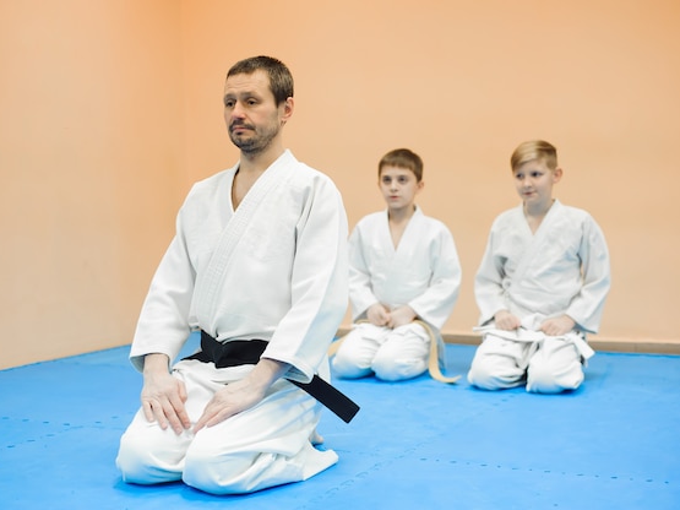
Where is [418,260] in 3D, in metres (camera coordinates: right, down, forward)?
(0.49, 0.03, 5.08)

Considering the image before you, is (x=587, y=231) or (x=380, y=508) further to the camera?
(x=587, y=231)

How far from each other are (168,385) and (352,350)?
218cm

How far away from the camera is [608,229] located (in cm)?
578

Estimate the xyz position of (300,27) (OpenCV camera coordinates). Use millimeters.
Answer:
(-326, -1888, 6722)

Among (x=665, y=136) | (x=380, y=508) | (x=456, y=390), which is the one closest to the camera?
(x=380, y=508)

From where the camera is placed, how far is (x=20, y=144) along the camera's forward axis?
5377 millimetres

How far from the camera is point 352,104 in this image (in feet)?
21.5

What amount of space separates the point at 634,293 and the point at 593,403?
202 centimetres

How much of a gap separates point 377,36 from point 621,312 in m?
2.81

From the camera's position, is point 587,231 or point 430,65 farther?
point 430,65

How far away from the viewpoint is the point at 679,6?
5.53m

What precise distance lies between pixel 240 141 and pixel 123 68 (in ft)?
12.9

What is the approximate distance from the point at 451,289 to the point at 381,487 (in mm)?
2539

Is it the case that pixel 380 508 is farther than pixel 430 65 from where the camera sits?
No

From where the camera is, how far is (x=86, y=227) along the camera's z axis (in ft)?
19.5

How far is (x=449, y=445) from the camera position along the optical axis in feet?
10.3

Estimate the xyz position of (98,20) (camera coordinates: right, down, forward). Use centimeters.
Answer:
(-184, -179, 615)

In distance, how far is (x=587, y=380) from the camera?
462 cm

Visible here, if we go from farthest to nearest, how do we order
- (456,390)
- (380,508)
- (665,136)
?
(665,136), (456,390), (380,508)

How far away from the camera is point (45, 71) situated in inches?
221

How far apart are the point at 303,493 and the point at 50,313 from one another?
11.8 ft

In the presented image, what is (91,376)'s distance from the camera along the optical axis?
4.84 meters
